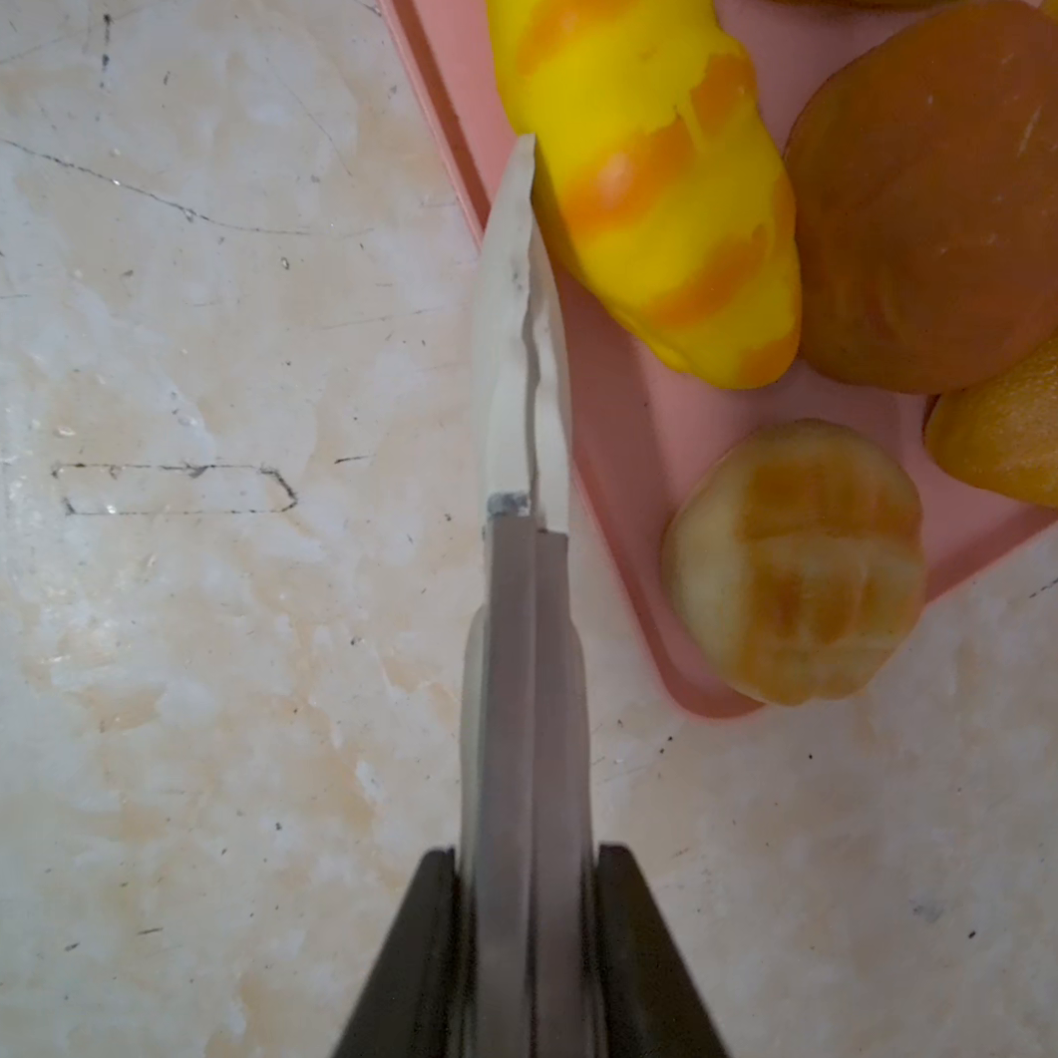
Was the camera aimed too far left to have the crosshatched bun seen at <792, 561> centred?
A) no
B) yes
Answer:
B) yes
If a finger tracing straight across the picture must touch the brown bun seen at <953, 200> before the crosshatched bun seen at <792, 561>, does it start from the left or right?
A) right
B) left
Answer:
A) right
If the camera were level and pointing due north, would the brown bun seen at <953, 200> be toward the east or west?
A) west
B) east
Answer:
B) east
